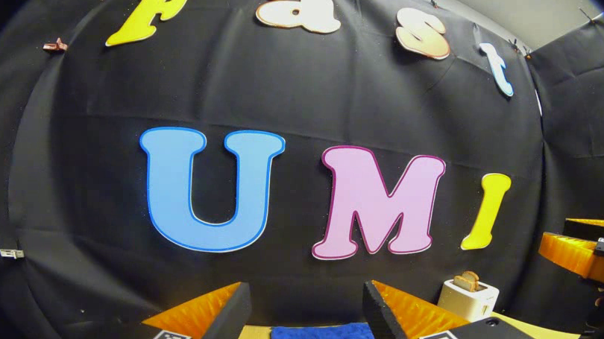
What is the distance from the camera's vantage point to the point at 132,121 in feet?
1.548

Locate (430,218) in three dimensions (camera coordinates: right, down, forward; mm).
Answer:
(355, 152, 576)

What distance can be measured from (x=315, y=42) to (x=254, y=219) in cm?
55.1

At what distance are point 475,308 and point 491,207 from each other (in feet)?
1.222

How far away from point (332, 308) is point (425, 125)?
64.1 cm

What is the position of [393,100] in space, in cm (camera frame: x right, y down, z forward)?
(24.5, -21.1, 58.4)

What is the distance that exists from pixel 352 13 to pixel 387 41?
161 mm

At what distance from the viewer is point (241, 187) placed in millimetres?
500

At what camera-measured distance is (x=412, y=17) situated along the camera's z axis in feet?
2.049

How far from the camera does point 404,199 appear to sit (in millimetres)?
564

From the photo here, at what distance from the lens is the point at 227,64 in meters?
0.529

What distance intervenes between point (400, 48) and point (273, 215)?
66.7 cm

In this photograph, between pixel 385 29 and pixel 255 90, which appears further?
pixel 385 29

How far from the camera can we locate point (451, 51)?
24.68 inches

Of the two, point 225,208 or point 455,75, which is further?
point 455,75

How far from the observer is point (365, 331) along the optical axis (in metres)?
0.572

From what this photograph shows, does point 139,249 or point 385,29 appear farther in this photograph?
point 385,29

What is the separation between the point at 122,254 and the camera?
0.470 meters

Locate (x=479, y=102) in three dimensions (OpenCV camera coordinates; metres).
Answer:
(0.596, -0.263, 0.612)

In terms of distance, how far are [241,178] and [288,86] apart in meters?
0.274

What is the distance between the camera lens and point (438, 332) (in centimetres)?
6.5
